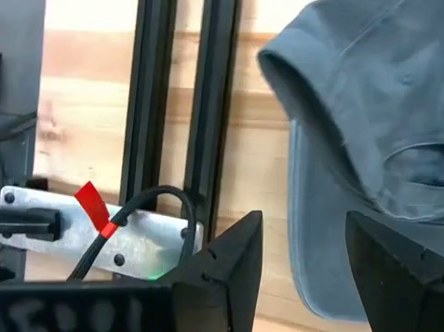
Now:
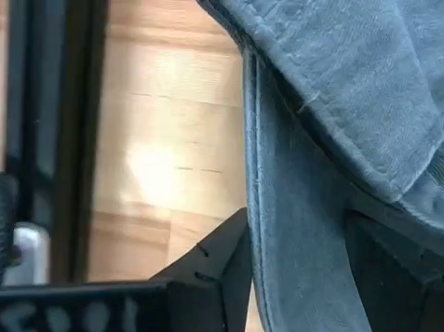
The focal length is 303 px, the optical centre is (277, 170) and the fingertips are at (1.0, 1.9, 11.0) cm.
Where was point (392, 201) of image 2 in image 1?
[371, 198]
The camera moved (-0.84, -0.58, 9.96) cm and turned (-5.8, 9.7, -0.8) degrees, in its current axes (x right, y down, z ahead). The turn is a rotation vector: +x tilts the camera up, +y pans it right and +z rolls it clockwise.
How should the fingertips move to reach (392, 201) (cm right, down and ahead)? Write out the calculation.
In image 1: (371, 198)
Lens distortion: small
Corrected for the turn = (371, 198) rotated by (5.8, -9.7, 0.8) degrees = (317, 168)
Parallax in x = 317 - 392 = -75 px
Pixels from centre = 317 - 277 = 40 px
Depth = (focal length * move right - pixels from centre * move ahead) / parallax = (303 * (-0.84) - 40 * 9.96) / (-75) = (-254.52 - 398.4) / (-75) = -652.92 / (-75) = 8.7 cm
Right of the camera = (x - centre x) * depth / focal length = (392 - 277) * 8.7 / 303 = 3.3 cm
Down from the camera = (y - centre y) * depth / focal length = (201 - 170) * 8.7 / 303 = 0.9 cm
From the fingertips = (right, down, depth) - fingertips = (3.3, 0.9, 8.7) - (1.0, 1.9, 11.0) = (2.3, -1.0, -2.3) cm
Between the fingers? maybe
